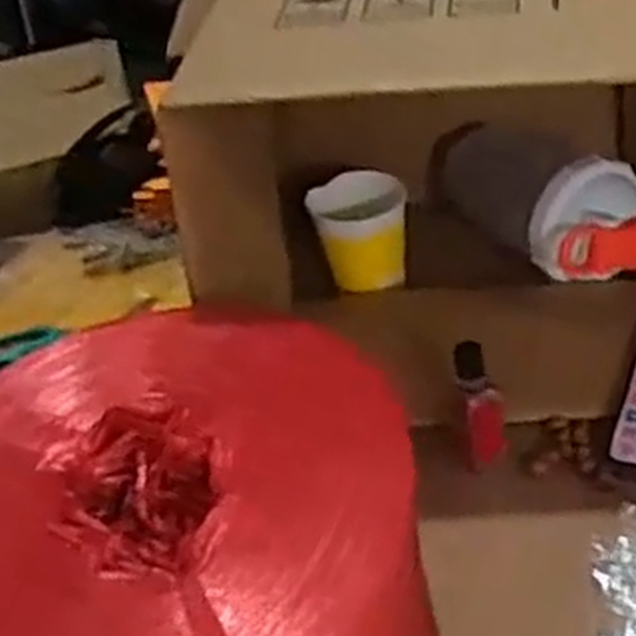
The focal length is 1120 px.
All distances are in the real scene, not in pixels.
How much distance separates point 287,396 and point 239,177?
6.97 inches

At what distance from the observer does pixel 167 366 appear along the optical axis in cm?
64.0

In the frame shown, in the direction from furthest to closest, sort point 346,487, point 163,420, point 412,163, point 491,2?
point 412,163 → point 491,2 → point 163,420 → point 346,487

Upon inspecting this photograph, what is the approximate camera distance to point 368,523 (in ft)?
1.683

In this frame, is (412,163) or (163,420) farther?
(412,163)

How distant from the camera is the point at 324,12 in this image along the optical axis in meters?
0.689

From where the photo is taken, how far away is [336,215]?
0.812 meters

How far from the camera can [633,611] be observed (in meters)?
0.582

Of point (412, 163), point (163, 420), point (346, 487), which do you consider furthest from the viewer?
point (412, 163)

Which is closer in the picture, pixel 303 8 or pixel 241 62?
pixel 241 62

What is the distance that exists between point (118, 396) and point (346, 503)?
172 millimetres

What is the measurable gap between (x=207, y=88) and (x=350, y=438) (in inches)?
7.88

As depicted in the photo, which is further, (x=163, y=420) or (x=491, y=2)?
(x=491, y=2)

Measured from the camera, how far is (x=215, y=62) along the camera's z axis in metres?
0.623

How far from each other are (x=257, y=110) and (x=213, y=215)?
0.262 ft

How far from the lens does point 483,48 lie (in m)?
0.647

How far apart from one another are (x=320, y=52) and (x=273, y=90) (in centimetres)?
5.0

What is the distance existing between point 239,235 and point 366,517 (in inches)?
10.53

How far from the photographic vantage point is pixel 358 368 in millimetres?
608

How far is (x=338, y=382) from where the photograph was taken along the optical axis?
600mm

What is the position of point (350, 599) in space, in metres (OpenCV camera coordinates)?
(0.015, 0.120, 0.482)

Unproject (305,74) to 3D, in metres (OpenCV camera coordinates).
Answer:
(-0.006, -0.134, 0.620)

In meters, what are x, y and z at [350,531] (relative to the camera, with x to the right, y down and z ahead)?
(0.015, 0.096, 0.511)
